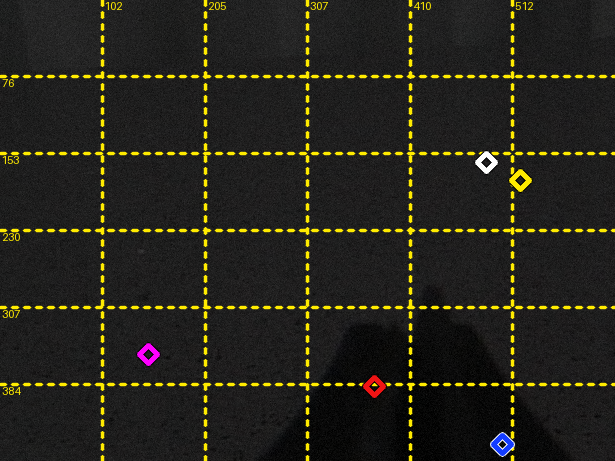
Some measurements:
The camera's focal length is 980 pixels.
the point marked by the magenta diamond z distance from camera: 41 cm
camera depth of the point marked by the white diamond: 54 cm
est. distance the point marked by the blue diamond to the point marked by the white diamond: 47 cm
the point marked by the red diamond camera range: 10 cm
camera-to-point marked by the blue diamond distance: 9 cm
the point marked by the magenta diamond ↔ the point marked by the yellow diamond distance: 22 cm
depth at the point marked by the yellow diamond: 52 cm
